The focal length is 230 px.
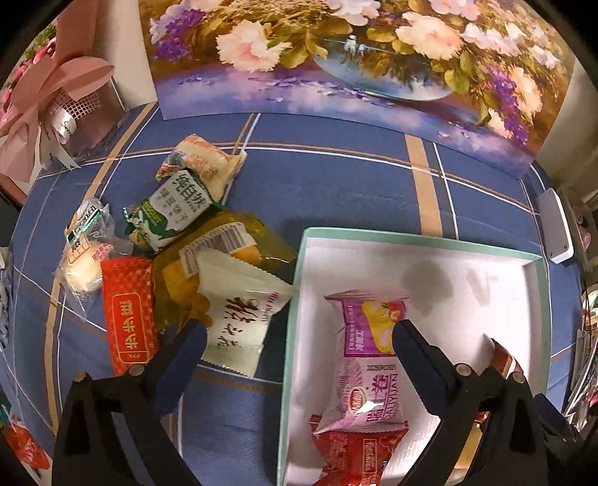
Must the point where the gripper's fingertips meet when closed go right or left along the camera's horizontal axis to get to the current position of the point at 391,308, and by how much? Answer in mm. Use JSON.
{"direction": "right", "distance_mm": 62}

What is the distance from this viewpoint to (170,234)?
6.05 inches

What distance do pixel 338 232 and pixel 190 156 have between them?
0.484 ft

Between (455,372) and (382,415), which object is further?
(382,415)

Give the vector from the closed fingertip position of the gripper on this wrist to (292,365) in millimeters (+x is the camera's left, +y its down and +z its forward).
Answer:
(3, 37, 8)

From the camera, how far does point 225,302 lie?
12.9cm

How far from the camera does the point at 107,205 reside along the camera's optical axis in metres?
0.192

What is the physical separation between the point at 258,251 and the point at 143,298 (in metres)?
0.108

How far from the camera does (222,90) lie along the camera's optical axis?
227 mm

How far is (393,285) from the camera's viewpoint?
175mm

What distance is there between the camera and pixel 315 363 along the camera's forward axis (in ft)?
0.509

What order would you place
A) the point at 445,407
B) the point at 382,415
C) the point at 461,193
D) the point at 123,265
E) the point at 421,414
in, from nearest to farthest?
the point at 445,407, the point at 382,415, the point at 421,414, the point at 123,265, the point at 461,193

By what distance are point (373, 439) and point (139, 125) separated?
0.490m

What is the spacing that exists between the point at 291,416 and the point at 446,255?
18.8cm

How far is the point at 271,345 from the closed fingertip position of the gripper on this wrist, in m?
0.050

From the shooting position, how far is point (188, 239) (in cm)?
15.2

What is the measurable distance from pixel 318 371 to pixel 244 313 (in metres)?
0.071

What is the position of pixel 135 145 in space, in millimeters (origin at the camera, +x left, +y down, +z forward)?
(244, -166, 249)

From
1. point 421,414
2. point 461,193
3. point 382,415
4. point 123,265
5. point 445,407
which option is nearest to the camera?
point 445,407

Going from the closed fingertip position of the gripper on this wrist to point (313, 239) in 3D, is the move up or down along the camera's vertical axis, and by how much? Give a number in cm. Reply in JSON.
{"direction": "up", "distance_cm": 4.7}

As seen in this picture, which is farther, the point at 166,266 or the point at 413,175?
the point at 413,175

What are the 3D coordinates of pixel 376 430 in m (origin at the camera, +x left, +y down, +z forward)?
(-0.054, 0.119, 0.116)

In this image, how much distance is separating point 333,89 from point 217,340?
28.0 centimetres

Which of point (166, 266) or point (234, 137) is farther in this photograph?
point (234, 137)

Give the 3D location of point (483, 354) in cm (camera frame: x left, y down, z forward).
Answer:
(-17.7, 9.4, 15.0)

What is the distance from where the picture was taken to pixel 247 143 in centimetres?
23.4

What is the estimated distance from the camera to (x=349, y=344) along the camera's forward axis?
129 millimetres
